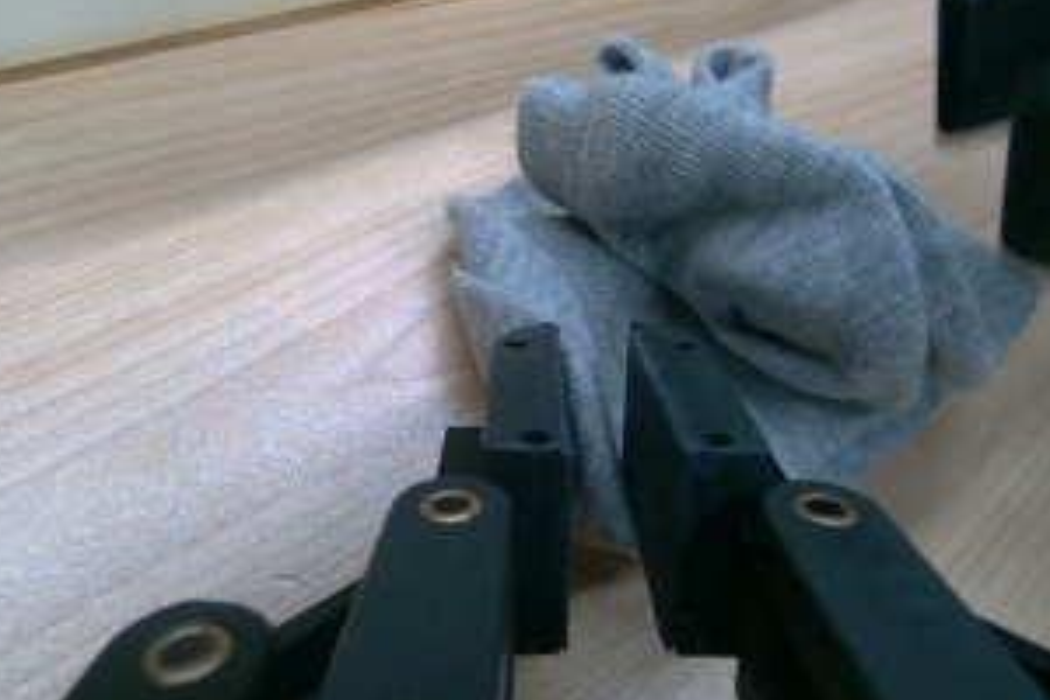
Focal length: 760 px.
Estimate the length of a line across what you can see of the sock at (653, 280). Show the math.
Real size ≈ 6.9 cm
Opposite edges: (523, 175), (876, 462)
Size in the image = √((876 - 523)² + (462 - 175)²) = 455 px
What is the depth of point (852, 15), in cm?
22.8
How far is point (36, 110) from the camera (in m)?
0.132
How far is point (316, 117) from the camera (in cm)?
14.8
